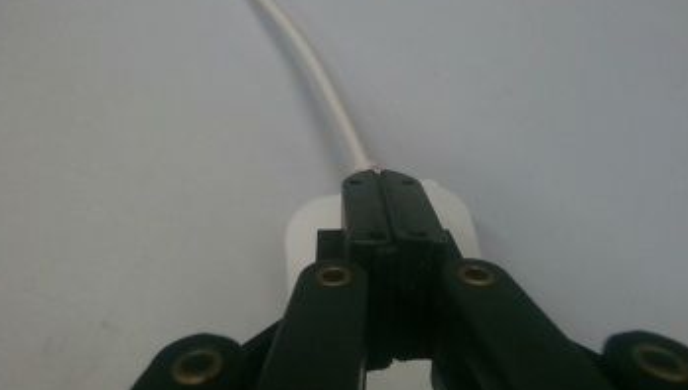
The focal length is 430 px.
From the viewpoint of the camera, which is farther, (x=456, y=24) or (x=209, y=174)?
(x=456, y=24)

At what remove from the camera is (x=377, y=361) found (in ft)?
0.265

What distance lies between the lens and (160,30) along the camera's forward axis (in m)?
0.233

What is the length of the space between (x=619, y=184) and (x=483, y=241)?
6.9 centimetres

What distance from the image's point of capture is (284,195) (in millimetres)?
192

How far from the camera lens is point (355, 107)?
20.9 centimetres

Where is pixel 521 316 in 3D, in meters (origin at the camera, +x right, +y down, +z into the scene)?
(0.025, 0.017, 0.062)

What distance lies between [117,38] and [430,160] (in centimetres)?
18.4

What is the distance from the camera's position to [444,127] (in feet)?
0.670

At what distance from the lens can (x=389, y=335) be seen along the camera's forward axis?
79 mm

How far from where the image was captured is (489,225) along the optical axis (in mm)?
184

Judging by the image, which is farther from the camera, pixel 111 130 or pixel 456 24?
pixel 456 24

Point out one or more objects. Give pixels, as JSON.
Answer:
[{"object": "power strip", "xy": [446, 213]}]

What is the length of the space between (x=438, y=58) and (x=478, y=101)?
0.032m

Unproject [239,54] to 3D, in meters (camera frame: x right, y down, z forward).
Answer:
(-0.056, -0.075, 0.225)

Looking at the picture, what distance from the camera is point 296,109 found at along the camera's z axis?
21.0cm

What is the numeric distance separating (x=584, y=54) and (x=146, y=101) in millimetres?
226

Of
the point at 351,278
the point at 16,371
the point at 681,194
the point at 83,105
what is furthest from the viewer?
the point at 83,105
